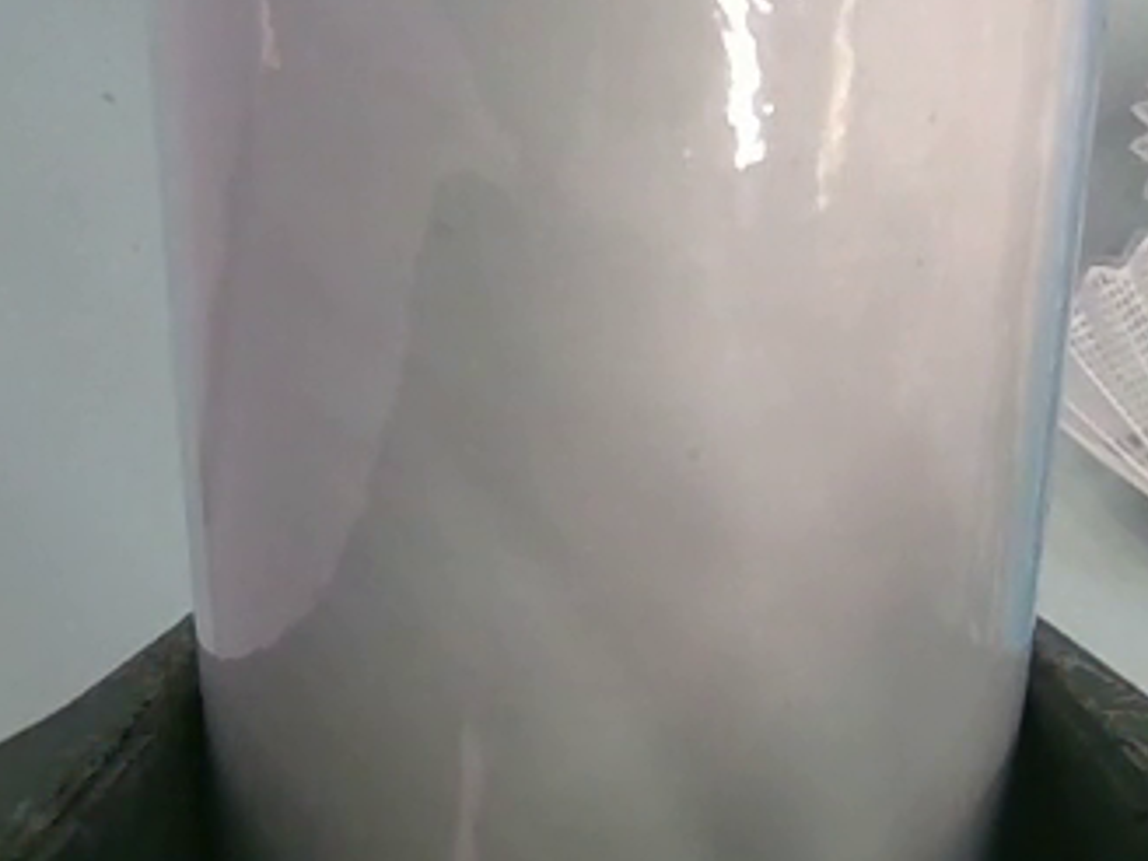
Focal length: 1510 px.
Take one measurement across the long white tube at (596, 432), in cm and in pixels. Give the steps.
Actual size ≈ 5.6 cm
Opposite edges: (187, 432), (1048, 432)
Size in pixels = 1048 − 187 = 861 px
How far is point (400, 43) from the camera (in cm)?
8.1
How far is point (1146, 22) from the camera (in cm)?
35.6
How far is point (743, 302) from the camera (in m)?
0.083
